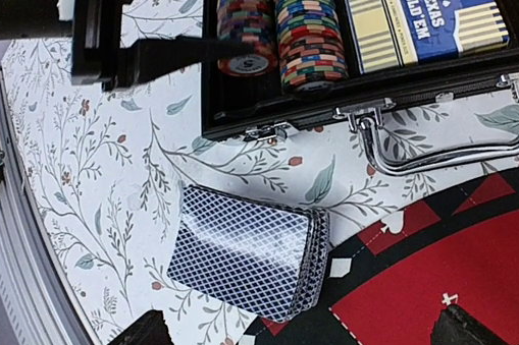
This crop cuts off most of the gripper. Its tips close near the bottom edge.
Identify whether the floral table cover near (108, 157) is left or right of the gripper in the image.
Answer: Left
Which direction along each gripper axis, and how far, to get the fingertips on the case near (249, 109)?
Answer: 1.1 in to the left, 1.0 in up, 5.1 in forward
What is the forward (approach-axis) distance from the jaw tips to the floral table cover?
Answer: Approximately 7.8 in
